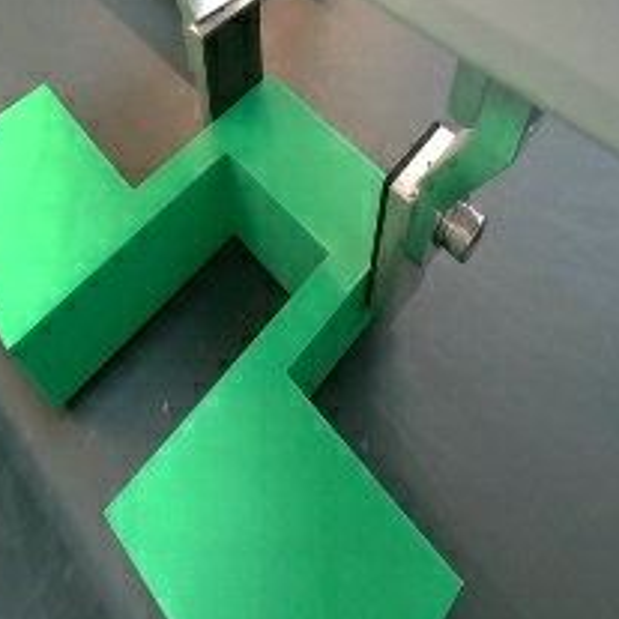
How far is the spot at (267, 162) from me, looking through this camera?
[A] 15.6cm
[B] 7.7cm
A
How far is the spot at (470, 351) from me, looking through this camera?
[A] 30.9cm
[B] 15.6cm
B
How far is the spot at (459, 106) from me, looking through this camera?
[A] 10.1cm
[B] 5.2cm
A
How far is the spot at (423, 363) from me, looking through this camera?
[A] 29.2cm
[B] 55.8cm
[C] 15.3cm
C
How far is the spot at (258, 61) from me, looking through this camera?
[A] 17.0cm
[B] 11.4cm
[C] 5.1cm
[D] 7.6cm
A
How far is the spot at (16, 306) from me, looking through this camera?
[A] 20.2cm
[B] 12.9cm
B
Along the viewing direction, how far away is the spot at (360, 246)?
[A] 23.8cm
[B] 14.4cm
B
